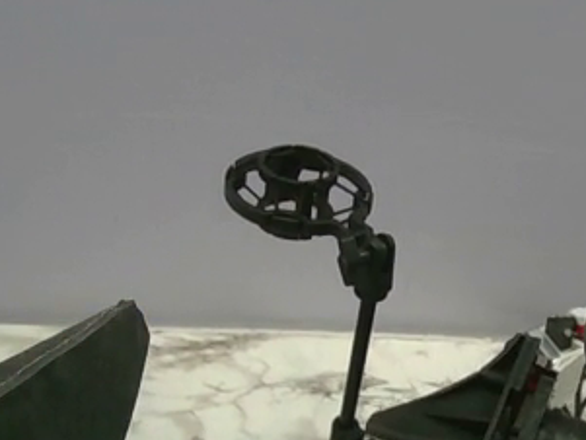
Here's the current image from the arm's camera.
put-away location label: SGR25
Operator: Check if point column 57, row 191 is closer to camera than the point @ column 349, row 400. Return a boolean.
Robot: False
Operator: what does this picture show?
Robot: a black ring-shaped holder on a thin stand, in front of a plain grey background with a pale marbled surface below and dark gripper parts at the edges.
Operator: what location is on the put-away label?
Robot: SGR25
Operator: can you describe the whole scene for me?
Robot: a black round frame with an inner ring and thin spokes or cords sits on top of a slim black pole with a chunky joint. behind it is a plain grey area above a pale, marbled surface. dark gripper-like parts poke in at the lower left and lower right, with a bit of white and red at the right edge.
